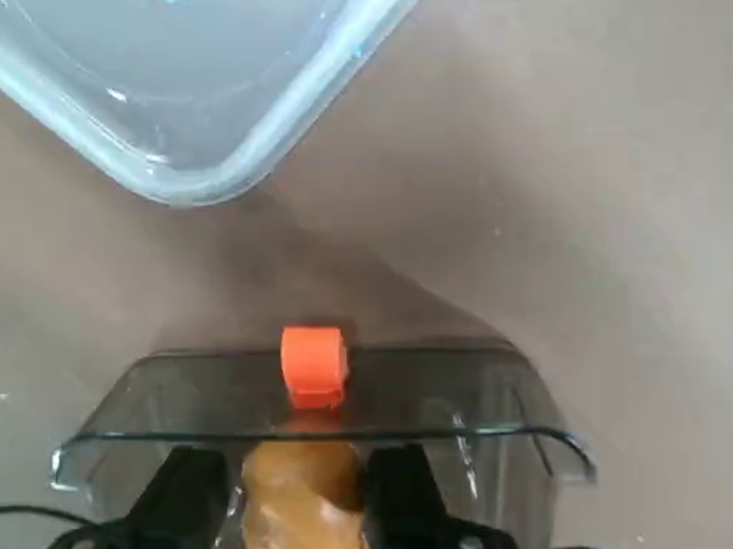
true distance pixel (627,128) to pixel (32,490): 22.9 cm.
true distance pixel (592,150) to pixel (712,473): 11.9 cm.
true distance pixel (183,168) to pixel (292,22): 4.7 cm.
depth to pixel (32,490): 19.7 cm.
